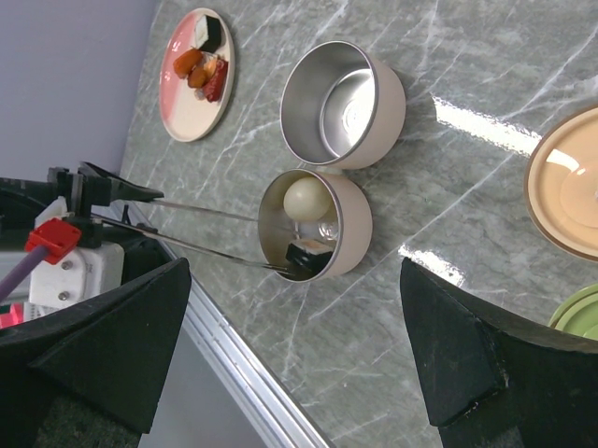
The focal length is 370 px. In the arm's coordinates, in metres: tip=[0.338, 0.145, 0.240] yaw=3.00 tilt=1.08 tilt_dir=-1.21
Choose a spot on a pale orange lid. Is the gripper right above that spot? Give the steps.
Pale orange lid: pixel (562, 176)
Where the gripper would land: (476, 246)
Error right in the picture ~ 0.063 m
Error up in the picture ~ 0.054 m
Picture right, in the arm's axes = (cos(yaw), sin(yaw)) = (cos(3.00), sin(3.00)) = (-0.990, 0.141)
Picture up, in the arm's axes = (-sin(yaw), cos(yaw)) = (-0.141, -0.990)
Move = error right * picture right + error up * picture up = 0.063 * (-0.990, 0.141) + 0.054 * (-0.141, -0.990) = (-0.070, -0.045) m
Goal = tip + move = (0.338, 0.145) + (-0.070, -0.045) = (0.268, 0.100) m
Distance to move = sqrt((-0.070)**2 + (-0.045)**2) = 0.083 m
Lined up (within 0.02 m)? 0.083 >= 0.02, so no
